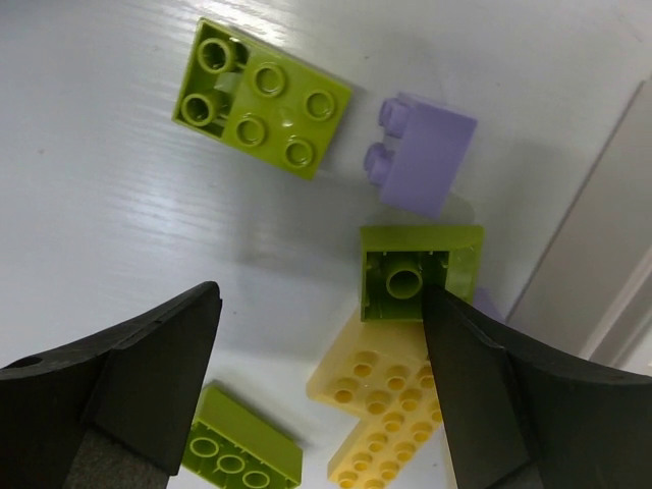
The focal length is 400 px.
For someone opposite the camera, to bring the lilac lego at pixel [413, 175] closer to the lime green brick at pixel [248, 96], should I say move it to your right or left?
right
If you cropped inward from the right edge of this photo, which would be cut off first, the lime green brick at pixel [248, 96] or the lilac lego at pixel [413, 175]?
the lilac lego
